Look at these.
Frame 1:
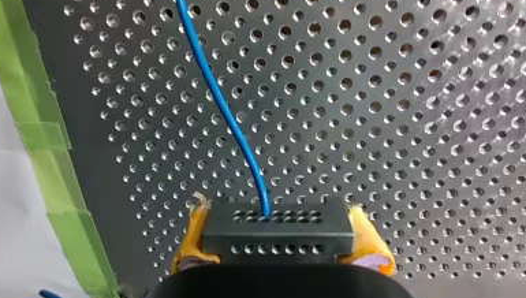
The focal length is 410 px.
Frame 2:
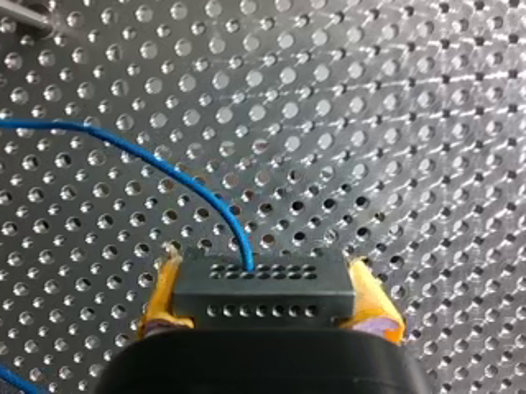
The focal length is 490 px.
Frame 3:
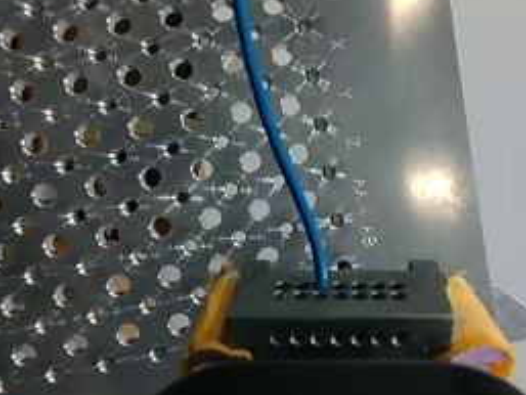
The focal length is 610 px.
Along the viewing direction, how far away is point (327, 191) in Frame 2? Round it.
12 inches
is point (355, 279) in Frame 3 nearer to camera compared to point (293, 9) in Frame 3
yes
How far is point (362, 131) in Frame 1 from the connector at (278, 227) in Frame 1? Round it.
9 inches
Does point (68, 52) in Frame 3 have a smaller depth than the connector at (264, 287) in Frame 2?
no
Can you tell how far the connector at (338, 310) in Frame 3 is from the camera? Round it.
4 inches
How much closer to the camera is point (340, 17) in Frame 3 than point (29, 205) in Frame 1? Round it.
5 inches
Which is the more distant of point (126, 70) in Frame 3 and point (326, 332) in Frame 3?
point (126, 70) in Frame 3
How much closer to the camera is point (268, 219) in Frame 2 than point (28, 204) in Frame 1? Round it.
3 inches
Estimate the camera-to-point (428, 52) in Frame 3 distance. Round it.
10 inches
